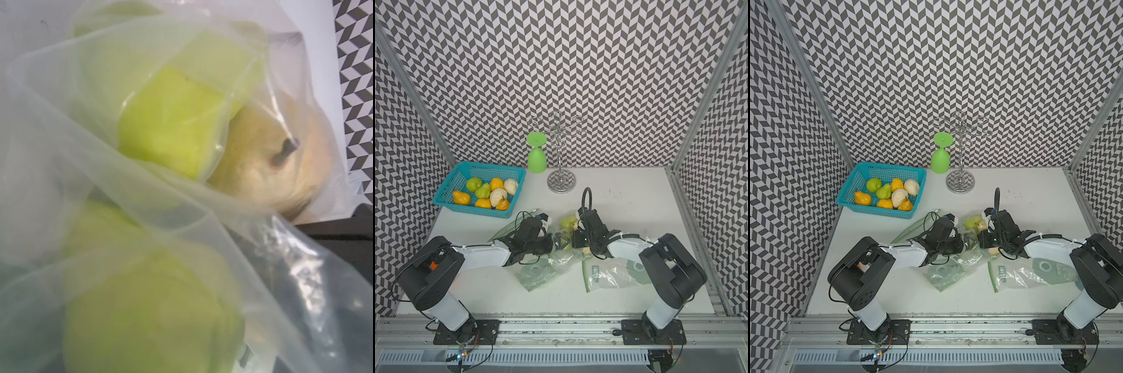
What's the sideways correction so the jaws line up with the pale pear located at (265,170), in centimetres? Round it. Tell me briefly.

That's 5 centimeters to the right.

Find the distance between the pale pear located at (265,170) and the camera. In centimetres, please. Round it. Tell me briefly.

Roughly 11 centimeters.

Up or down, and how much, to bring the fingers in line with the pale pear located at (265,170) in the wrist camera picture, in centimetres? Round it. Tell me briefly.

That's 5 centimeters up, gripper frame.

